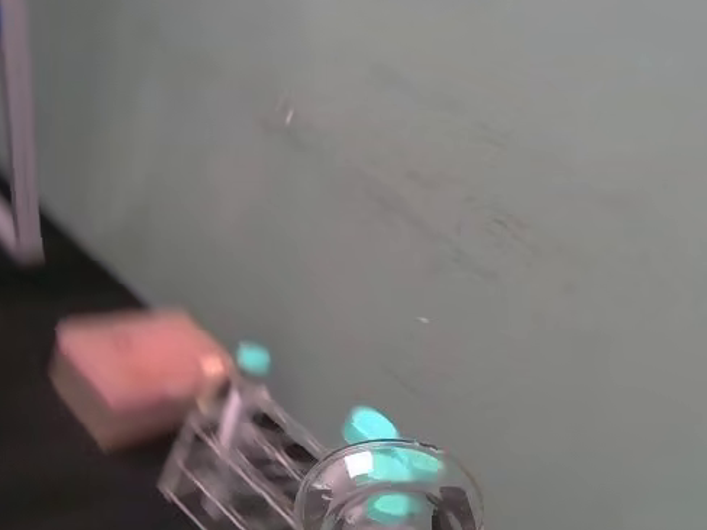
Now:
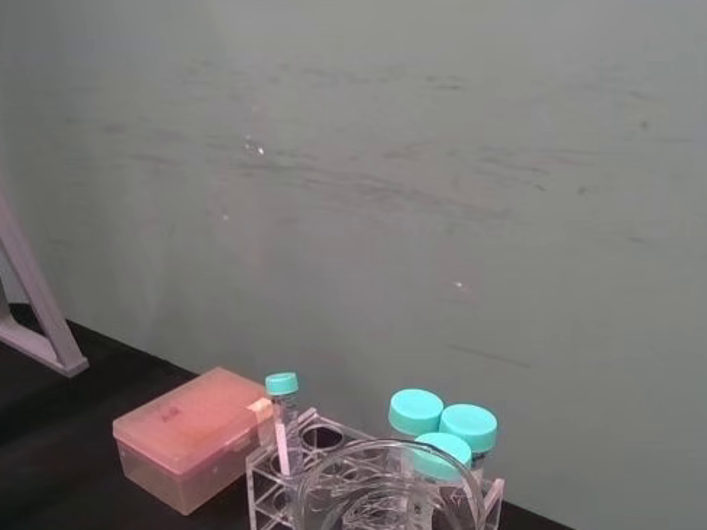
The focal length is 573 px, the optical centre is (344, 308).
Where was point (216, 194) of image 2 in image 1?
[228, 138]
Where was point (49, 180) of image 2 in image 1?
[60, 47]
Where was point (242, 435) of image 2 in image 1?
[185, 389]
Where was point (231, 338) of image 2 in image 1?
[183, 279]
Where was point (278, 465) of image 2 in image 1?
[218, 433]
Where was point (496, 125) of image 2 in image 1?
[520, 193]
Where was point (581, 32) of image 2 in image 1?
[630, 146]
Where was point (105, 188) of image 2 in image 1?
[115, 82]
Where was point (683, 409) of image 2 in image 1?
[574, 508]
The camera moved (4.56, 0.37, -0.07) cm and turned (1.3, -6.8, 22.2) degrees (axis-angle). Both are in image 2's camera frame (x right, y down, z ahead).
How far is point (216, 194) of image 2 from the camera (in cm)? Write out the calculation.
Match in image 1: (228, 138)
Lens distortion: small
With the camera's turn undone = (228, 138) rotated by (-1.3, 6.8, -22.2) degrees = (245, 197)
Parallax in x = 245 - 216 = 29 px
Pixels from centre = 245 - 344 = -99 px
Depth = (focal length × move right - pixels from centre × move ahead) / parallax = (573 × 4.56 - (-99) × (-0.07)) / 29 = (2612.88 - 6.93) / 29 = 2605.95 / 29 = 89.9 cm
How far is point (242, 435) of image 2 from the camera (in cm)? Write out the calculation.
Match in image 1: (185, 389)
Lens distortion: small
With the camera's turn undone = (185, 389) rotated by (-1.3, 6.8, -22.2) degrees = (298, 440)
Parallax in x = 298 - 242 = 56 px
Pixels from centre = 298 - 344 = -46 px
Depth = (focal length × move right - pixels from centre × move ahead) / parallax = (573 × 4.56 - (-46) × (-0.07)) / 56 = (2612.88 - 3.22) / 56 = 2609.66 / 56 = 46.6 cm
